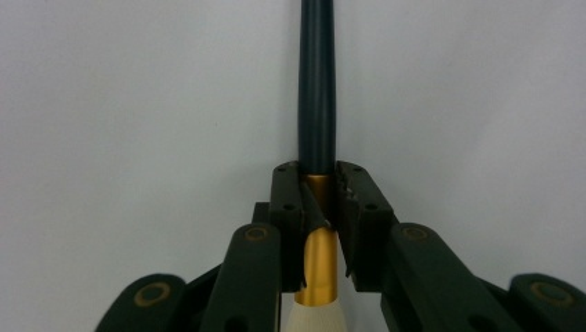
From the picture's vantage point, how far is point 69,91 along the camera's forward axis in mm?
102

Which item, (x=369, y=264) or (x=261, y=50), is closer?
(x=369, y=264)

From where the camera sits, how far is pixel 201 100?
104 millimetres

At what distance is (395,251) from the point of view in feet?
0.210

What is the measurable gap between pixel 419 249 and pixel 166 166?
86 millimetres

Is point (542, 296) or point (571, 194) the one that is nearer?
point (542, 296)

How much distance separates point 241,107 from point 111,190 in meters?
0.056

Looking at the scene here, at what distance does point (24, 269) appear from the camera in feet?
0.362

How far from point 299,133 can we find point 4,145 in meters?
0.102

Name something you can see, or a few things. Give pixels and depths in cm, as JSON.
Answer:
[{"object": "brush", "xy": [315, 132], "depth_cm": 8.7}]

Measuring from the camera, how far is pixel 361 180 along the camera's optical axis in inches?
3.26

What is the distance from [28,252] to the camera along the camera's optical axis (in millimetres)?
110

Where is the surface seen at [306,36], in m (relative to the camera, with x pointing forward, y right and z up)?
(0.086, 0.004, 0.037)

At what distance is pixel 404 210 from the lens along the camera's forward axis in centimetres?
11.5

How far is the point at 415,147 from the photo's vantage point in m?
0.111

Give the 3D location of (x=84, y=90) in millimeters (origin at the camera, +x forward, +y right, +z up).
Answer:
(102, -71, 26)

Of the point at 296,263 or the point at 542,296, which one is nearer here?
the point at 542,296
